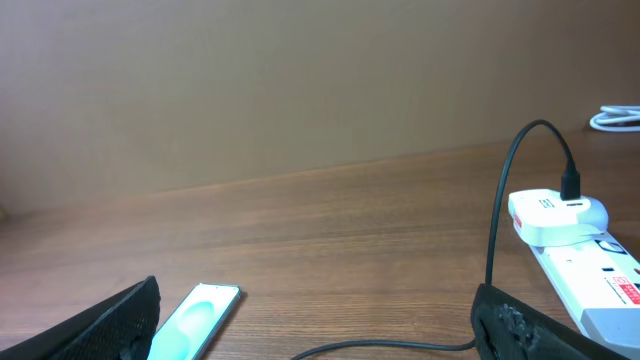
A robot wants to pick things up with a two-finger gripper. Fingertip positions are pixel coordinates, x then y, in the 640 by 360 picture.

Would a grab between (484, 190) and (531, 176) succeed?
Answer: Yes

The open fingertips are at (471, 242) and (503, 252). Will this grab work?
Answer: No

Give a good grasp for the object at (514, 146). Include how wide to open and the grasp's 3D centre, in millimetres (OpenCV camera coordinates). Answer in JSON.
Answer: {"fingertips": [[487, 189], [519, 192]], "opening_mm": 31, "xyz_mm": [205, 13, 356]}

